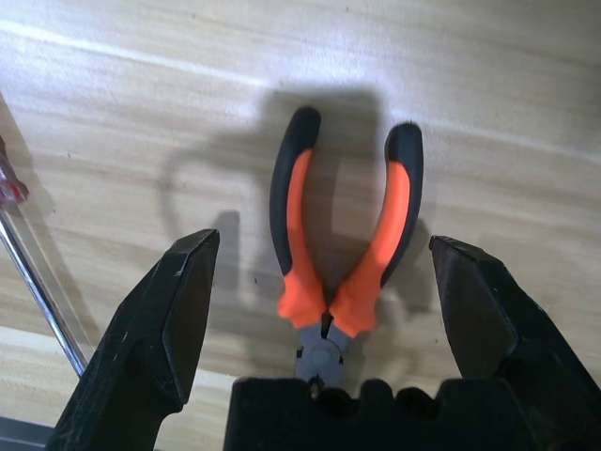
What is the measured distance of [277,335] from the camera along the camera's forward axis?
0.16 meters

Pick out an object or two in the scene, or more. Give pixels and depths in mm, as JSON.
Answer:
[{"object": "screwdriver", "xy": [38, 283], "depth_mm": 162}]

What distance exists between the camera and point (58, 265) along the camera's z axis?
0.539ft

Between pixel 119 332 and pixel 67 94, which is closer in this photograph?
pixel 119 332

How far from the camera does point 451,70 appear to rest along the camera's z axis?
13.6 centimetres

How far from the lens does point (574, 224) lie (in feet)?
0.47

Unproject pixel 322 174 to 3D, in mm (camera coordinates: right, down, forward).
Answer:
(11, -21, 146)

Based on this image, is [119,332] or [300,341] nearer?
[119,332]

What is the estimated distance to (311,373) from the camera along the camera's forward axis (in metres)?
0.15

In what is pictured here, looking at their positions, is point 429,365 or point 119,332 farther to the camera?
point 429,365

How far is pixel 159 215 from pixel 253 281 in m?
0.05

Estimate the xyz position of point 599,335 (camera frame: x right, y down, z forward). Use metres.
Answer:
(0.125, 0.044, 0.150)

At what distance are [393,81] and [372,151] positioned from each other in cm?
2.7

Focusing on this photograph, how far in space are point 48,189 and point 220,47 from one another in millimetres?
94

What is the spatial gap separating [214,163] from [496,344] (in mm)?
115

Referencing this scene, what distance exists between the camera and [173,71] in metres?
0.14

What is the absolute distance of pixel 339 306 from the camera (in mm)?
145

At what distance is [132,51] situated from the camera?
0.14 meters
